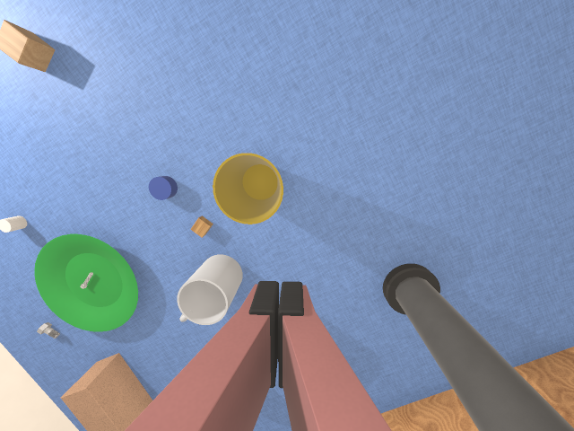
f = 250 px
Determine the distance from the cup at <247, 189> to the mug at <207, 296>. Measure in mm. No need to be exact.
Answer: The distance is about 203 mm.
Quick one: depth of the block at <202, 226>, in mm? No need to be exact.
Answer: Maybe 416 mm.
How much distance separates the camera from the cylinder at <162, 188>, in mm? No need to be exact.
Answer: Approximately 400 mm.
